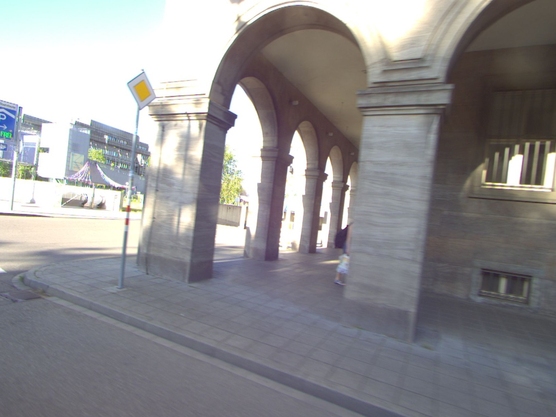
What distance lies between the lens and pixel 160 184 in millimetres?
6240

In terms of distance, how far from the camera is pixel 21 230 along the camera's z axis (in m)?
9.93

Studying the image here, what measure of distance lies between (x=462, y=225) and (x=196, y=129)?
222 inches

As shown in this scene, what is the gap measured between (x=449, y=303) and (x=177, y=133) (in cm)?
602

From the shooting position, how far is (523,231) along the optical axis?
6.81 m

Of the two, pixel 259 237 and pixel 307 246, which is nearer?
pixel 259 237

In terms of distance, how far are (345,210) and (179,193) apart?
14577 millimetres

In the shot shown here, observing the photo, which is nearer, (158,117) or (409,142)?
(409,142)

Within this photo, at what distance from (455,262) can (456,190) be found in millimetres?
1428

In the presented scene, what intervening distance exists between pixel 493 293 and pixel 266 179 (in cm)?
587

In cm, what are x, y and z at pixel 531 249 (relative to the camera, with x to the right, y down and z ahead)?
(480, 76, 676)

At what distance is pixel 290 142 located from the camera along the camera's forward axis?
1029cm

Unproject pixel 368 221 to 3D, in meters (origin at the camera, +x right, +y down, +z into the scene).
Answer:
(1.20, 0.17, 4.65)

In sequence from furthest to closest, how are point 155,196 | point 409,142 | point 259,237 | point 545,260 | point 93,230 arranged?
point 93,230 > point 259,237 > point 545,260 > point 155,196 > point 409,142

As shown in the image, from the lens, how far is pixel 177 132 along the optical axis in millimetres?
6148

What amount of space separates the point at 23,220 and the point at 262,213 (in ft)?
30.7

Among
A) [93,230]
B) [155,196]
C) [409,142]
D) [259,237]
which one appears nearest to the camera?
[409,142]

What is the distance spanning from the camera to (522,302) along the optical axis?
6.92m

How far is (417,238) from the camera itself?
173 inches

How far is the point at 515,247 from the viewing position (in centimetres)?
687

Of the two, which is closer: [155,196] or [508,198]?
[155,196]

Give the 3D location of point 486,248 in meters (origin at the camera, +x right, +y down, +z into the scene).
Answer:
(4.15, 0.78, 7.07)

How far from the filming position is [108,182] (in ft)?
231
